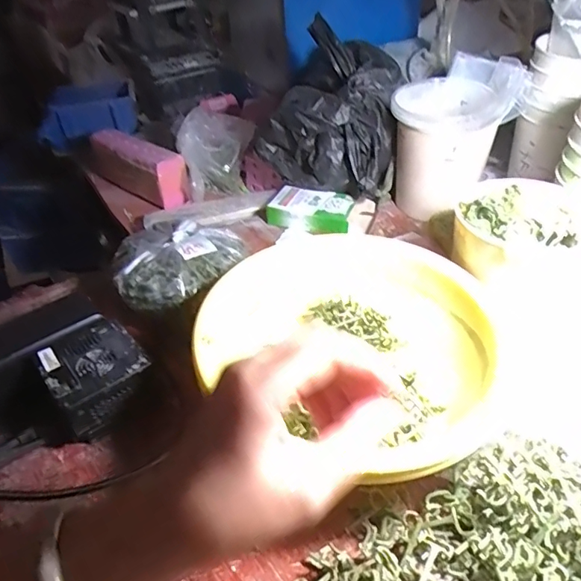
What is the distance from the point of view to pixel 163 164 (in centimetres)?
67.0

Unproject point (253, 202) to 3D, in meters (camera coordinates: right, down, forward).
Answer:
(-0.050, -0.119, 0.670)

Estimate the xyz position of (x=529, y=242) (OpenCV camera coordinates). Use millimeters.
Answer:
(183, -37, 383)

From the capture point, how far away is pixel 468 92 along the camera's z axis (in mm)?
602

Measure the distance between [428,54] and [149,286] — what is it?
0.54 meters

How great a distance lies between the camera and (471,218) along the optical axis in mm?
424

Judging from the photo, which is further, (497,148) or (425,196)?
(497,148)

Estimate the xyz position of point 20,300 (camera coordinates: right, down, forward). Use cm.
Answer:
(-29.3, 1.1, 54.3)

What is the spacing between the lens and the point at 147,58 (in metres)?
0.79

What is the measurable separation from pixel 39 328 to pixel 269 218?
301 mm

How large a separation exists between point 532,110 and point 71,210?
866 mm

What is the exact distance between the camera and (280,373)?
8.46 inches

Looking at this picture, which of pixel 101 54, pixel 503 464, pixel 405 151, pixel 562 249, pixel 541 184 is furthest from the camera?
pixel 101 54

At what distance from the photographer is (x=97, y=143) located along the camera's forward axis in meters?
0.70

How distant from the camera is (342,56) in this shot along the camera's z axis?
60.4 cm

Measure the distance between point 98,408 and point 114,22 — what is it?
2.316ft

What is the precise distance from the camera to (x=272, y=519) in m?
0.21

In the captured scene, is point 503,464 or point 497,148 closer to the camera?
point 503,464

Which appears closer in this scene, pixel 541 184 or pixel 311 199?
pixel 541 184

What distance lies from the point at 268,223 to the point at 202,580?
407 millimetres

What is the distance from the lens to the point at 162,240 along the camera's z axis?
491 mm

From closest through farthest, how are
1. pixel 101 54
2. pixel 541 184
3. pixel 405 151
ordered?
pixel 541 184 < pixel 405 151 < pixel 101 54

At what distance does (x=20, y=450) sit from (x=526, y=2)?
0.97 meters
